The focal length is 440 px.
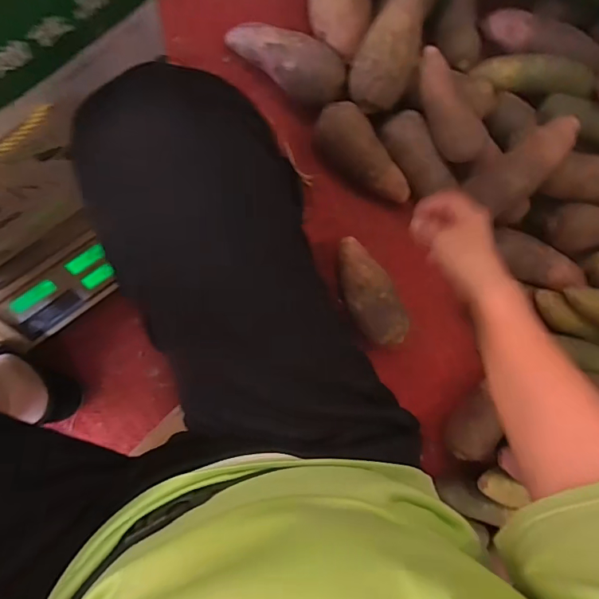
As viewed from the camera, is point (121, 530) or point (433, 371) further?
point (433, 371)

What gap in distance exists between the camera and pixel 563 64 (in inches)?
27.19

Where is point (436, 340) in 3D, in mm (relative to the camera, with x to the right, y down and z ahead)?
(226, 68, 729)

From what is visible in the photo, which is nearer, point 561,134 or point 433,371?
point 561,134

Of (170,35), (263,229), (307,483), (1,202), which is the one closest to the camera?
(307,483)

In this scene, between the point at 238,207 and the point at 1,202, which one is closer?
the point at 238,207

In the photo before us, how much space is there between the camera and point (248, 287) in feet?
1.014

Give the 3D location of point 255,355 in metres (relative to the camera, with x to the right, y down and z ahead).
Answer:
(-0.031, 0.040, 0.313)

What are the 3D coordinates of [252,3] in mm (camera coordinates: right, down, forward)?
(-78, -484, 724)

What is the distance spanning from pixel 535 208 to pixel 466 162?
0.464ft

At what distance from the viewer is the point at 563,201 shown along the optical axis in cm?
66.4

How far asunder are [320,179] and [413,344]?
1.022 ft

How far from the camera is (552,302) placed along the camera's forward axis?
2.249 ft

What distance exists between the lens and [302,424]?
318mm

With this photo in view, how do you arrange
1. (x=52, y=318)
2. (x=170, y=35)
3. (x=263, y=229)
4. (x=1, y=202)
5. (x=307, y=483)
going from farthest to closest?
(x=170, y=35)
(x=52, y=318)
(x=1, y=202)
(x=263, y=229)
(x=307, y=483)

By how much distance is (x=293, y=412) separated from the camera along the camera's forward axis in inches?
12.48

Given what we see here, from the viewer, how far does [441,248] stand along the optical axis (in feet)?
1.408

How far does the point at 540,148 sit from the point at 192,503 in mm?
630

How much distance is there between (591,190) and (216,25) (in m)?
0.631

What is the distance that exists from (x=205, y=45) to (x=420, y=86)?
348 millimetres

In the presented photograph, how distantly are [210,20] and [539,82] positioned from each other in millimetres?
527

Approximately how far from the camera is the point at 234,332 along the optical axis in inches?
12.16

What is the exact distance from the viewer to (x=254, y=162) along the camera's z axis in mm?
292
